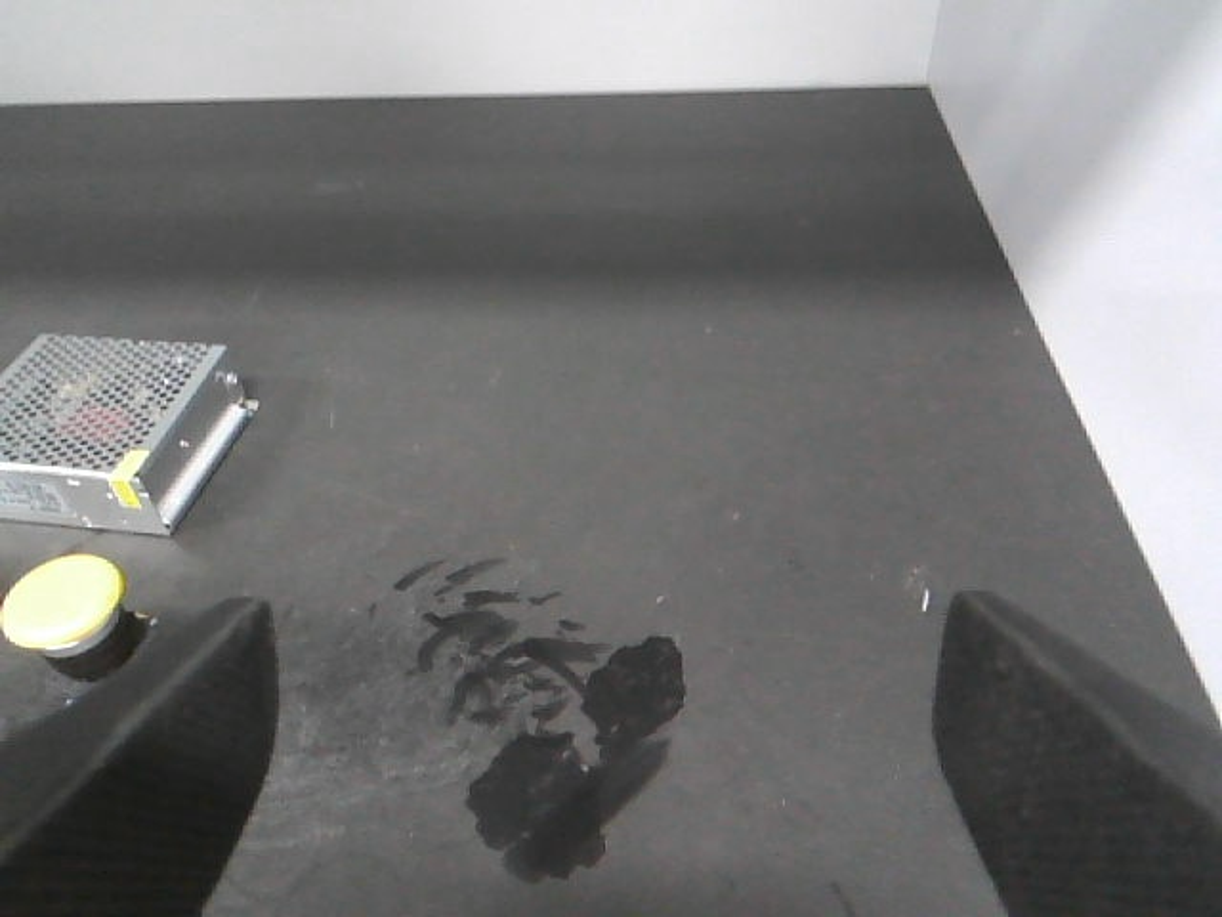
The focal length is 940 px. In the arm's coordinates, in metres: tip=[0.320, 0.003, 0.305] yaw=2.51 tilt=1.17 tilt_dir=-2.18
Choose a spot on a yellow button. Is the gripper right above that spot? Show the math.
Yellow button: at (62, 602)
Where the gripper would land: below the picture
Error right in the picture: about -0.195 m
Error up in the picture: about 0.130 m
Picture right, in the arm's axes = (cos(yaw), sin(yaw)) = (cos(2.51), sin(2.51)) = (-0.807, 0.590)
Picture up, in the arm's axes = (-sin(yaw), cos(yaw)) = (-0.590, -0.807)
Move = error right * picture right + error up * picture up = -0.195 * (-0.807, 0.590) + 0.130 * (-0.590, -0.807) = (0.081, -0.220) m
Goal = tip + move = (0.320, 0.003) + (0.081, -0.220) = (0.401, -0.217) m
Distance to move = sqrt(0.081^2 + (-0.220)^2) = 0.234 m
Lined up (within 0.02 m)? 0.234 >= 0.02, so no
